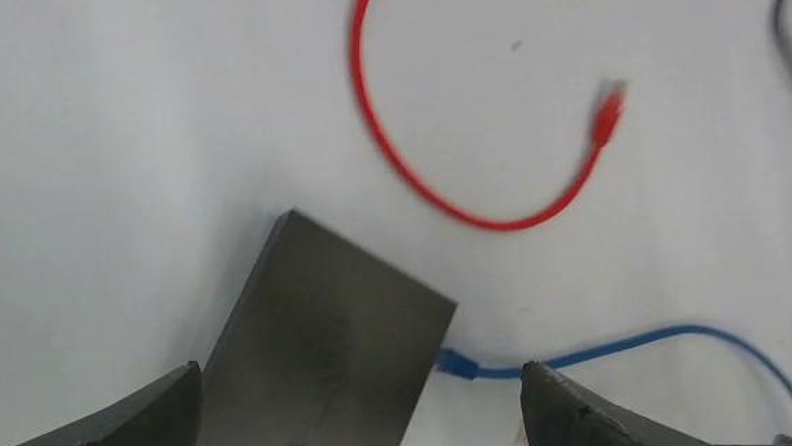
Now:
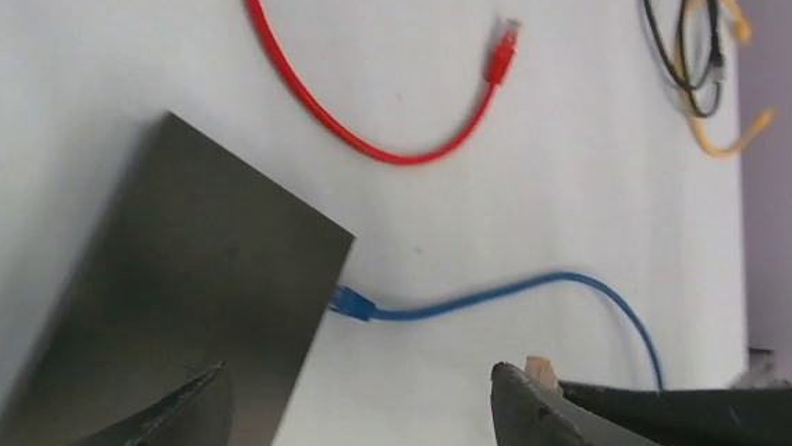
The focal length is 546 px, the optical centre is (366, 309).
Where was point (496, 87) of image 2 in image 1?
[602, 146]
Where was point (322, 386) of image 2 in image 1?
[429, 442]
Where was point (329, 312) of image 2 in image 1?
[434, 374]
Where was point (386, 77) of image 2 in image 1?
[489, 150]
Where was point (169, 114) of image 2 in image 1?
[293, 208]
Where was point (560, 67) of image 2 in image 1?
[675, 117]
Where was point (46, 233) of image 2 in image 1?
[198, 311]
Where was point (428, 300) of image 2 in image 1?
[535, 358]
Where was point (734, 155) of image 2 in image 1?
out of view
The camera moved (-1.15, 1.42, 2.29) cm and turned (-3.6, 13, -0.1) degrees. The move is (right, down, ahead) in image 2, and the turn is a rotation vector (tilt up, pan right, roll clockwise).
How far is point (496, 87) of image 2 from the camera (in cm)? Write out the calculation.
In image 1: (602, 146)
Lens distortion: small
Corrected for the turn = (602, 146) rotated by (3.6, -13, 0.1) degrees = (469, 121)
Shift in y = 121 - 87 = 34 px
Pixels from centre = 121 - 309 = -188 px
Depth = (focal length · move down - pixels from centre · move ahead) / shift = (546 · 1.42 - (-188) · 2.29) / 34 = (775.32 - (-430.52)) / 34 = 1205.84 / 34 = 35.5 cm
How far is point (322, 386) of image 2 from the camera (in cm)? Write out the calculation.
In image 1: (429, 442)
Lens distortion: small
Corrected for the turn = (429, 442) rotated by (3.6, -13, 0.1) degrees = (304, 406)
Shift in y = 406 - 386 = 20 px
Pixels from centre = 406 - 309 = 97 px
Depth = (focal length · move down - pixels from centre · move ahead) / shift = (546 · 1.42 - 97 · 2.29) / 20 = (775.32 - 222.13) / 20 = 553.19 / 20 = 27.7 cm
